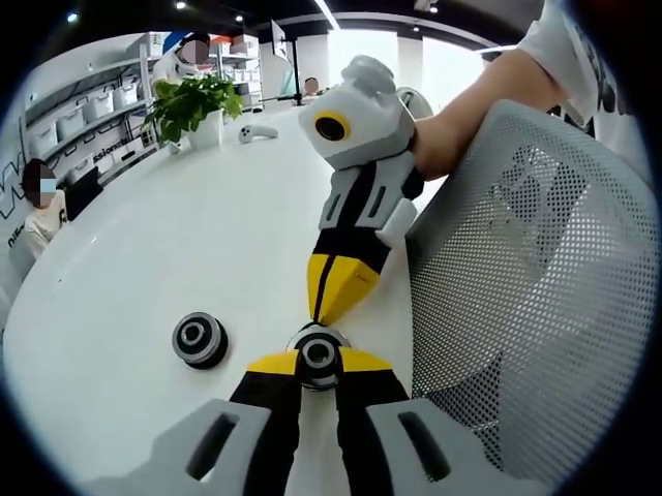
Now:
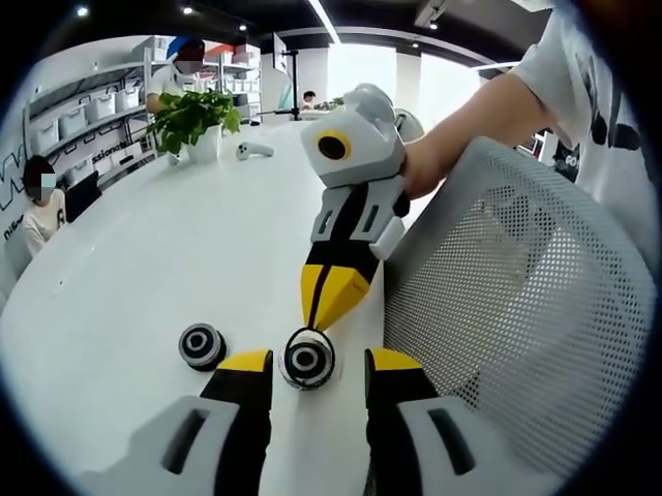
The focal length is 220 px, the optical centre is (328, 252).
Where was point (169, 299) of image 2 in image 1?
[168, 289]
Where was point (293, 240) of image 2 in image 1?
[299, 222]
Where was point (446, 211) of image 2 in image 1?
[464, 189]
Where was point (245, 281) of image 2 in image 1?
[249, 267]
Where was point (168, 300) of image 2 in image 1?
[167, 291]
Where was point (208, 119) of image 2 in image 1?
[208, 104]
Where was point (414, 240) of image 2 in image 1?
[429, 222]
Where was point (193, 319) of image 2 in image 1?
[194, 311]
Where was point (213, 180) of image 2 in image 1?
[215, 165]
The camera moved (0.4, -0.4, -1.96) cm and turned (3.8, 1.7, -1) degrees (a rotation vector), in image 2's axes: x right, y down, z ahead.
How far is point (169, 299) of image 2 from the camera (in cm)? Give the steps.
Match in image 1: (168, 289)
Lens distortion: too large to triangulate
Depth ≈ 20.3 cm
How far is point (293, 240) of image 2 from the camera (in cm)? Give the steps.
Match in image 1: (299, 222)
Lens distortion: small
Without the rotation = (299, 222) rotated by (-3.8, -1.7, 1) degrees = (293, 236)
Parallax in y = 236 - 240 = -4 px, too small to triangulate
Depth ≈ 29.5 cm
